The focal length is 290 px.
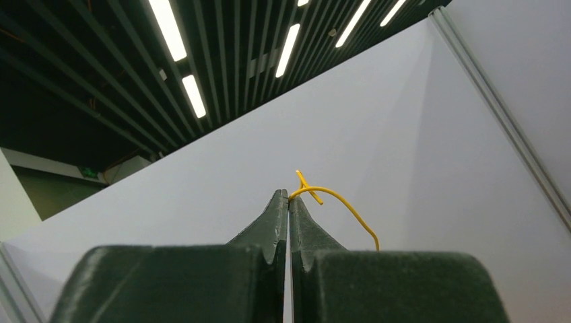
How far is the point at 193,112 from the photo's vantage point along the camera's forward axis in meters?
3.232

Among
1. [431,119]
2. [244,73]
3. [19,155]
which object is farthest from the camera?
[244,73]

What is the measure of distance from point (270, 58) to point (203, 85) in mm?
820

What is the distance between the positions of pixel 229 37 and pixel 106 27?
1.017 m

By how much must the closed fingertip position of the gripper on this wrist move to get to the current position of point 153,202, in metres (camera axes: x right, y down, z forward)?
(-0.301, 0.066, 0.488)

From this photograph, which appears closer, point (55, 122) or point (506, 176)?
point (506, 176)

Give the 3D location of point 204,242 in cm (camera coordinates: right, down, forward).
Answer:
(-19.2, 17.4, 64.7)

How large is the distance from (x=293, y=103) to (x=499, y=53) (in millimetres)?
569

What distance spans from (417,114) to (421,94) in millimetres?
59

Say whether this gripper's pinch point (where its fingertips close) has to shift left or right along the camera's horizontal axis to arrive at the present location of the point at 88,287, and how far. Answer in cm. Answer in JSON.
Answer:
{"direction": "left", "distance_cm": 2.2}

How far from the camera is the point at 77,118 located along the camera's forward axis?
2.314m

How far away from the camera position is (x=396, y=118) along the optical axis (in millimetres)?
775

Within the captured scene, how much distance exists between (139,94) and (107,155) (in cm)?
103.0

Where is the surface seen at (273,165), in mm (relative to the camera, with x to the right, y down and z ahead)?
(-41, 3, 698)

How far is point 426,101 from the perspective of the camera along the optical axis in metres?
0.798

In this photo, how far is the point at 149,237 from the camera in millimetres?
626

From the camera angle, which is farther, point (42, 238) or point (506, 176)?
point (506, 176)

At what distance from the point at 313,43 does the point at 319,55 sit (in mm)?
353

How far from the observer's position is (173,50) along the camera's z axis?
215.6 centimetres

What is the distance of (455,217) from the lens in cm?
76.9

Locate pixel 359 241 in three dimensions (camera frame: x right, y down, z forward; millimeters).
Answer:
(170, 189, 714)

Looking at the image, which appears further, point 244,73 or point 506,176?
point 244,73

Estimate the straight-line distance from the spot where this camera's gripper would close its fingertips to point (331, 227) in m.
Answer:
0.582

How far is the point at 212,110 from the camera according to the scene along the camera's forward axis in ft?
11.410

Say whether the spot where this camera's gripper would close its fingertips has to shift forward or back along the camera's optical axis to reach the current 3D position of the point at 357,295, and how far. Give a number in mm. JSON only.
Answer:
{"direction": "back", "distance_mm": 118}

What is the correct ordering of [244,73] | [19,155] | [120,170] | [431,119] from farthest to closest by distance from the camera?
1. [120,170]
2. [244,73]
3. [19,155]
4. [431,119]

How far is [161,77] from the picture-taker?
2.428 meters
